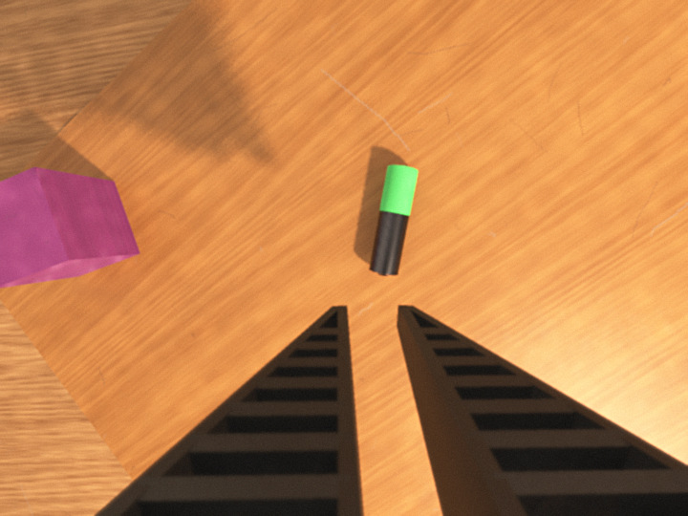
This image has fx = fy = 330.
> Is it more than 4 inches from the camera to the surface at (677, 134)?
Yes.
> distance from camera to the cube at (60, 226)? A rough figure will do.
6 inches.
> How far away does the surface at (634, 247) sit from the point where this was shot? A rough figure will do.
6 inches.
> Depth reading at the battery at (393, 220)? A rough figure will do.
6 inches.
> Guess how far the surface at (385, 430) is from the lens. A rough figure will do.
7 inches.
> Less than 3 inches from the camera: is that where the surface at (466, 2) is?
No.
> depth of the surface at (167, 431)
A rough figure will do.
8 inches.
> distance camera the surface at (303, 126)
A rough figure will do.
7 inches.
